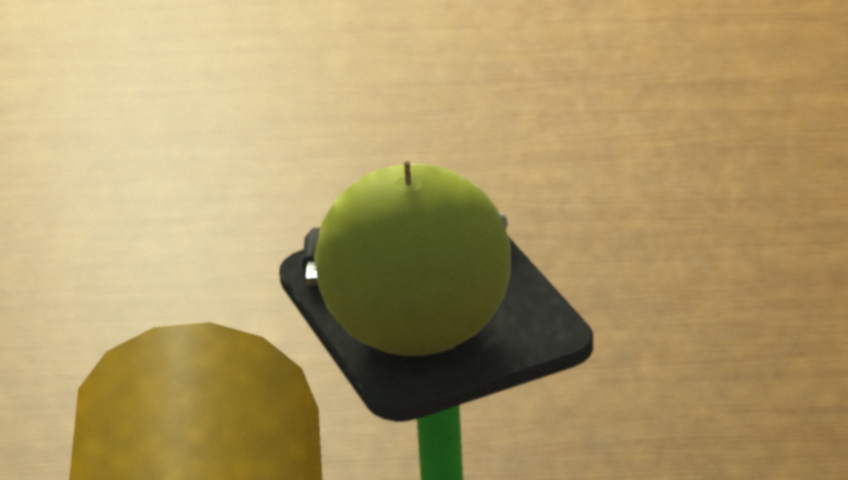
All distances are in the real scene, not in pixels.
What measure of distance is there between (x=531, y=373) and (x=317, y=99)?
613mm

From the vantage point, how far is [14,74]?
4.906ft

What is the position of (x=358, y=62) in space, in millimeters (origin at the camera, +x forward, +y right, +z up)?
(1486, -47, 127)

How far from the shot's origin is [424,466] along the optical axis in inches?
37.48

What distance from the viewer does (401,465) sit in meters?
1.121

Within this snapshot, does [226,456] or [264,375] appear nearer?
[226,456]

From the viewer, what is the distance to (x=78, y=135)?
4.663 ft

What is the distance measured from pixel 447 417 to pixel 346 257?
0.128 m

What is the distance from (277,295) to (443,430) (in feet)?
1.111

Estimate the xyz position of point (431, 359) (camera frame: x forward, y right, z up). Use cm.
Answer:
(87.1, 0.3, -5.0)

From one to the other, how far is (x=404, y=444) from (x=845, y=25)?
548mm

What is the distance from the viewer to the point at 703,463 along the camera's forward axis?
1.111m

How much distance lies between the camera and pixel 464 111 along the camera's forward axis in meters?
1.423

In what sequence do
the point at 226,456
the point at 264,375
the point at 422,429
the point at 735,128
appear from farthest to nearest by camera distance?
1. the point at 735,128
2. the point at 422,429
3. the point at 264,375
4. the point at 226,456

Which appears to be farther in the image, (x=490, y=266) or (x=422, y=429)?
(x=422, y=429)

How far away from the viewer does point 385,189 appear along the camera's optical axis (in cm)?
84.3

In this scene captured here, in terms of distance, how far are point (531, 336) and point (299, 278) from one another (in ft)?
0.369

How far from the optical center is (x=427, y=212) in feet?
2.730

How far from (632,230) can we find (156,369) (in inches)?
29.67

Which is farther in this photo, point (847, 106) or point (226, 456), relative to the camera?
point (847, 106)

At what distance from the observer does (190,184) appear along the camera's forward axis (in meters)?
1.363

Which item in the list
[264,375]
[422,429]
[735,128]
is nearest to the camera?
[264,375]

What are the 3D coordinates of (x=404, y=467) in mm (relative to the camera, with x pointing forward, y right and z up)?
(1120, -11, -123)
